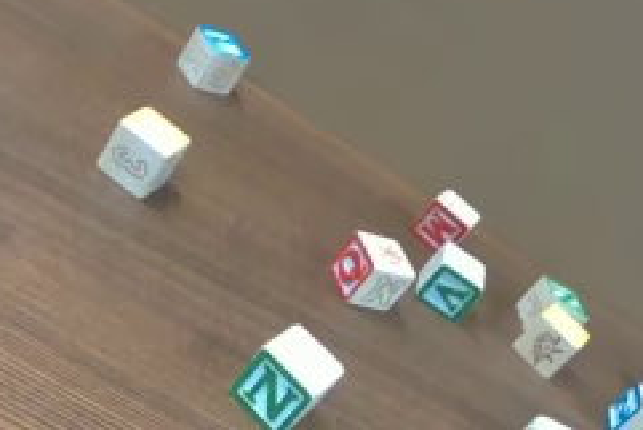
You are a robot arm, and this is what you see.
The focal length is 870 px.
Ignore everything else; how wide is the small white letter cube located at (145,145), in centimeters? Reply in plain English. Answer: Side to side, the width of the small white letter cube located at (145,145) is about 3.4 centimeters.
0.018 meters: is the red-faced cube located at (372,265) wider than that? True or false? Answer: true
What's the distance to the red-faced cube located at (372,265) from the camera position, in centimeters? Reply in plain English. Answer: Looking through the camera, the red-faced cube located at (372,265) is about 45.7 centimeters away.
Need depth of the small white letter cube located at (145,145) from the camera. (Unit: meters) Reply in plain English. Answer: Seen from the camera, the small white letter cube located at (145,145) lies at a depth of 0.421 meters.
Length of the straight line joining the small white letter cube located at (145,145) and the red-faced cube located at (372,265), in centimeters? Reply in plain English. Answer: The red-faced cube located at (372,265) lies at a distance from the small white letter cube located at (145,145) of about 13.3 centimeters.
